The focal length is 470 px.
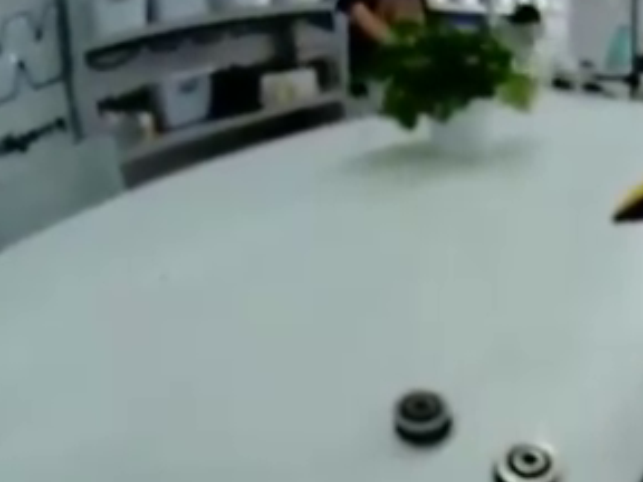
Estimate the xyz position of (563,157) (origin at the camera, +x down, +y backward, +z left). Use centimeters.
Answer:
(-18.9, -89.7, -49.9)

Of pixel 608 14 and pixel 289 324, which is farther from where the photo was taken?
pixel 608 14

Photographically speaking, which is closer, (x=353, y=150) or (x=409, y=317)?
(x=409, y=317)

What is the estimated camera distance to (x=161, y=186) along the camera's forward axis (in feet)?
3.706

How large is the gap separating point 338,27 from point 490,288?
2.361 metres

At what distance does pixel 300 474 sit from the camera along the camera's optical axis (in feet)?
1.004

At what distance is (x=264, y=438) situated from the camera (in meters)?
0.344

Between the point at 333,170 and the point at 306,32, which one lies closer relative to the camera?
the point at 333,170

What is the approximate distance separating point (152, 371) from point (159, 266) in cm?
26.1

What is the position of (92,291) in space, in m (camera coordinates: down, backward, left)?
(0.063, -0.649, 0.346)

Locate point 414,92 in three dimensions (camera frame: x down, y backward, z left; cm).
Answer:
(-30.0, -90.8, -17.4)

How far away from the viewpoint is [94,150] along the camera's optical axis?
1216 millimetres

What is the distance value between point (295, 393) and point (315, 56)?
295.1cm

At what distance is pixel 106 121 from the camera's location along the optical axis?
6.996 feet

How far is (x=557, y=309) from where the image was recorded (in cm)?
42.6

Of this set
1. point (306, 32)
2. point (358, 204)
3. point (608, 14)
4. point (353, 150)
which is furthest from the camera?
point (608, 14)

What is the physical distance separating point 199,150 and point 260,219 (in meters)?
2.150

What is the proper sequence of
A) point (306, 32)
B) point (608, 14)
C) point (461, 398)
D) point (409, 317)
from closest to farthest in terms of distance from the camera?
point (461, 398), point (409, 317), point (306, 32), point (608, 14)

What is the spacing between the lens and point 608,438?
0.270m

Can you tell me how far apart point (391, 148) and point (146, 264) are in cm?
63.6

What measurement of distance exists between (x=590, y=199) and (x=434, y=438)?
544 mm

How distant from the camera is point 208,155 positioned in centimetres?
280.9

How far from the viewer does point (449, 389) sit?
35.4cm
